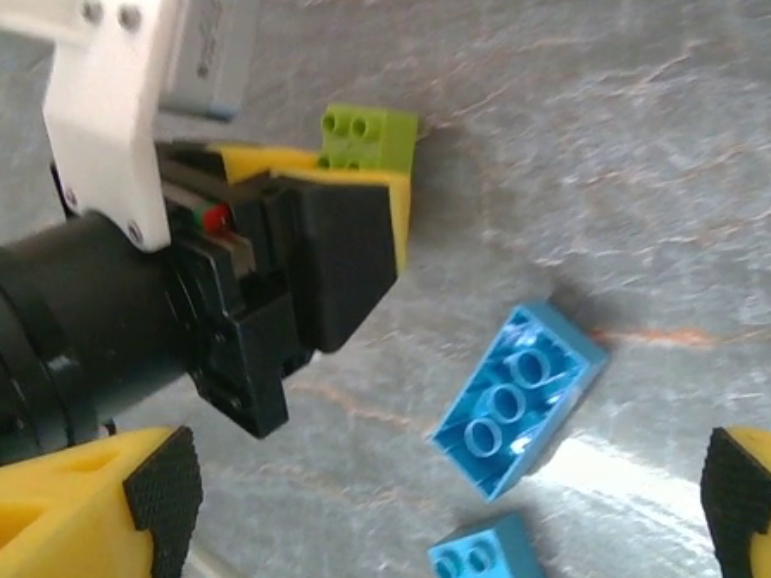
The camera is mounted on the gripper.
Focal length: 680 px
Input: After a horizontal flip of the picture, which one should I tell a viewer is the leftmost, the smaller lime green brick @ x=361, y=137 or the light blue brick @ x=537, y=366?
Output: the light blue brick
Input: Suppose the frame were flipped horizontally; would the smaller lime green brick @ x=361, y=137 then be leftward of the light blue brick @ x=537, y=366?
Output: no
